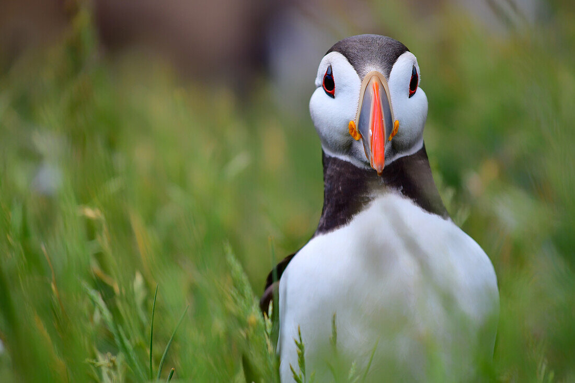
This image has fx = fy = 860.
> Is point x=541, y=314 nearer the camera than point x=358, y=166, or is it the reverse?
Between point x=358, y=166 and point x=541, y=314, the nearer to the camera turns out to be point x=541, y=314.
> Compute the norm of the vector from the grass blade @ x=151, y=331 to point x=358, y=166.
Between the grass blade @ x=151, y=331 and point x=358, y=166, the distance is 6 inches.
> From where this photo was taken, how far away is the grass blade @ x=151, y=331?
The picture puts the grass blade @ x=151, y=331 at a depth of 16 inches.
